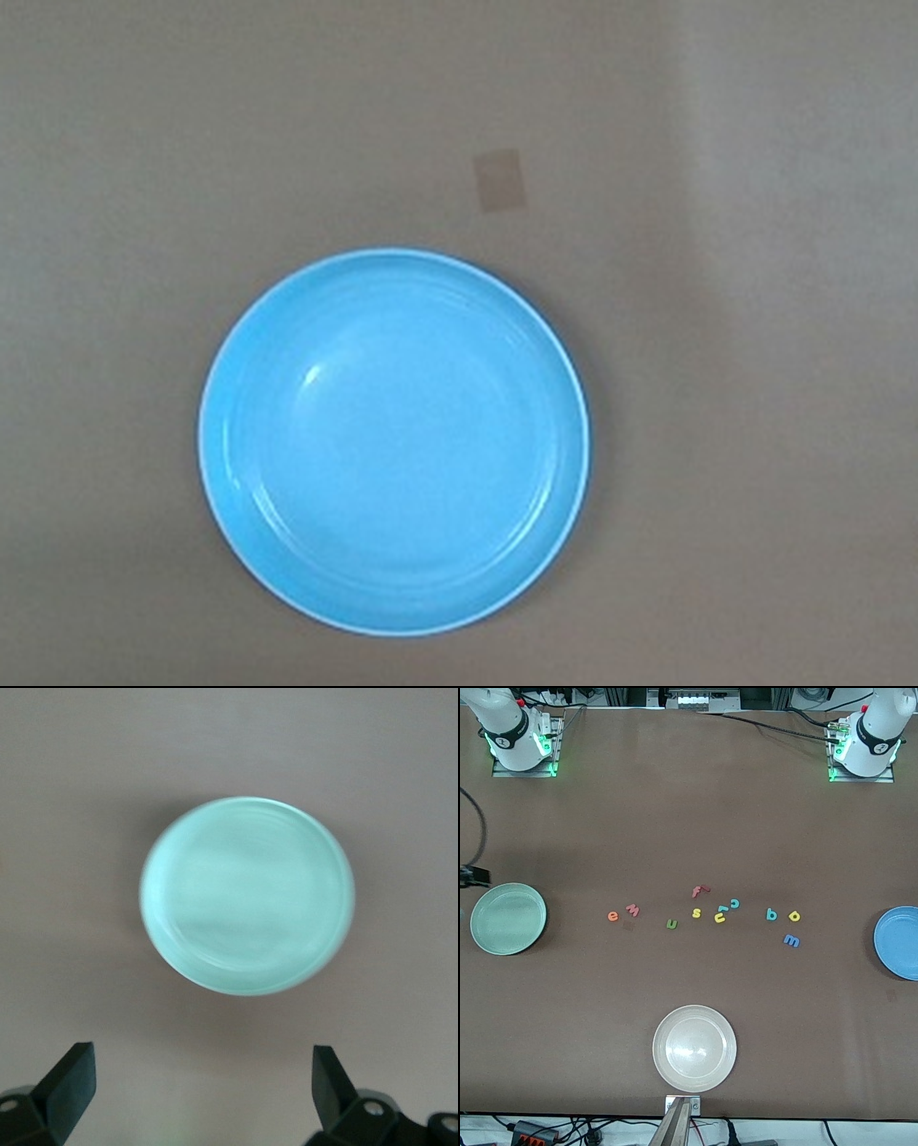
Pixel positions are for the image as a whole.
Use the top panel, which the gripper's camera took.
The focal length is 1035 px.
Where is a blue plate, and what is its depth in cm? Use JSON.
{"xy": [392, 437], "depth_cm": 54.4}
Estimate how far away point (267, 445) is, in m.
0.539
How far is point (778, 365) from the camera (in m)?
0.550
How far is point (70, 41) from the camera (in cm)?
51.8
